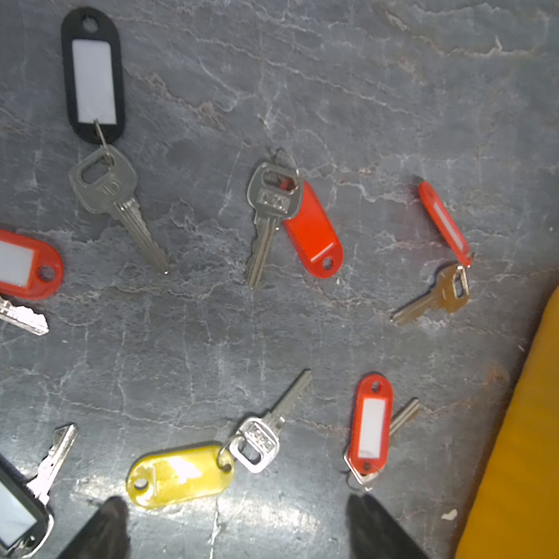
required fingertip move to reach the black tag at (88, 26):
Left: 59 millimetres, up: 112 millimetres, forward: 116 millimetres
sideways alignment to the yellow-tagged key at (176, 476):
Left: 28 millimetres
gripper advance to level with the yellow-tagged key at (176, 476):
54 millimetres
